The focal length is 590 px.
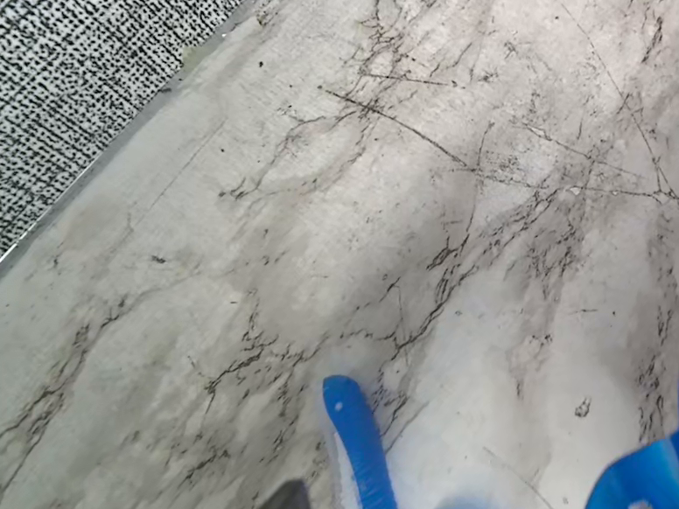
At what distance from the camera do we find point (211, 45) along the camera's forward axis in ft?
1.247

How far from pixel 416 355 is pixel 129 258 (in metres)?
0.157

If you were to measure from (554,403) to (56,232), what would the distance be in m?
0.266

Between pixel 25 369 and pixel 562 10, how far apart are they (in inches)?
12.19

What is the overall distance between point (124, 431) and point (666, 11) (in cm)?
32.1

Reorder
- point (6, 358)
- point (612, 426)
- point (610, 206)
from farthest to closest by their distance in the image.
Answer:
point (6, 358) → point (610, 206) → point (612, 426)

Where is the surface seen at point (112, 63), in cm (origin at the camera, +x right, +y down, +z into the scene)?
(-12.0, -10.3, 37.6)

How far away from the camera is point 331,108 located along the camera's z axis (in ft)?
1.068

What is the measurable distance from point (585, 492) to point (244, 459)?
0.143m

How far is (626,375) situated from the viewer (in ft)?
0.750

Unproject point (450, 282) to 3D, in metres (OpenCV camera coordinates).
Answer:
(0.051, 0.012, 0.270)

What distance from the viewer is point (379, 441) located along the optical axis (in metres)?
0.255

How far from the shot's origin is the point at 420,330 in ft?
0.884

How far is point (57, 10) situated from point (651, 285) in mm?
324

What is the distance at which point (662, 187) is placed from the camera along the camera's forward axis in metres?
0.243

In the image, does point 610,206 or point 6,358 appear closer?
point 610,206

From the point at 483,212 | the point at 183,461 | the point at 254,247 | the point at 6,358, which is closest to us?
the point at 483,212

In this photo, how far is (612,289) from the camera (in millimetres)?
240

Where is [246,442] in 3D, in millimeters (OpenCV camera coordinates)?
(-34, 73, 286)

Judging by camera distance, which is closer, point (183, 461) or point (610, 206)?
point (610, 206)

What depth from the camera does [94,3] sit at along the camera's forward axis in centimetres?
35.6

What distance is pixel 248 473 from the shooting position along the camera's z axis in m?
0.281

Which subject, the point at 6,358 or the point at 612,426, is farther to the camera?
the point at 6,358
